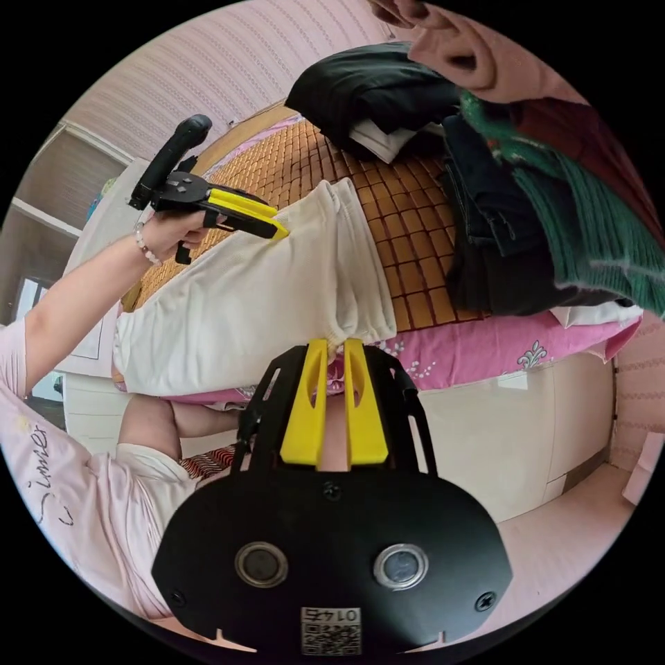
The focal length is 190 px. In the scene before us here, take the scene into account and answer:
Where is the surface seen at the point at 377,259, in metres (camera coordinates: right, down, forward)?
(0.044, -0.079, 0.180)

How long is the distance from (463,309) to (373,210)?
15.3 centimetres

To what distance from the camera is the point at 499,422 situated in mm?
454

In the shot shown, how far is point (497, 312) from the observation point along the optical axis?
0.390ft

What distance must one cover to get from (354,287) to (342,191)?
5.36 inches

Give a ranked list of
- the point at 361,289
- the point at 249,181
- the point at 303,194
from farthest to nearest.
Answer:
the point at 249,181 → the point at 303,194 → the point at 361,289

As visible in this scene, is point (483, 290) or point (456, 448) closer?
point (483, 290)

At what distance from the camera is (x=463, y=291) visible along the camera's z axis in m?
0.137

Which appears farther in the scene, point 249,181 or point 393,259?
point 249,181

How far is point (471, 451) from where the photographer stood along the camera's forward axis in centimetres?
47.6

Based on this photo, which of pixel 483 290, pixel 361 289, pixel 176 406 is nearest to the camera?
pixel 483 290

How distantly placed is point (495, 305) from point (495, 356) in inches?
2.27

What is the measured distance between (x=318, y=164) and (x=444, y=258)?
11.08 inches

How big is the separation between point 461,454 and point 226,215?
800 mm

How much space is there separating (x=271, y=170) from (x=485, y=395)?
2.756 feet

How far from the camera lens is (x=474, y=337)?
146 mm

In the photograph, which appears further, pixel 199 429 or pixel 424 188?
pixel 199 429

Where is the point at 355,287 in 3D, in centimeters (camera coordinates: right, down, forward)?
(1.9, -4.7, 17.2)

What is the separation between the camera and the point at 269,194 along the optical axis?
0.936 ft

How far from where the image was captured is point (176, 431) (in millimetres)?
398

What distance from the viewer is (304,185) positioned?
0.821ft

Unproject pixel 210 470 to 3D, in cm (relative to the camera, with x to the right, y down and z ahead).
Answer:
(-26.1, 28.0, 30.7)

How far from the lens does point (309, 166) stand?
0.266 m
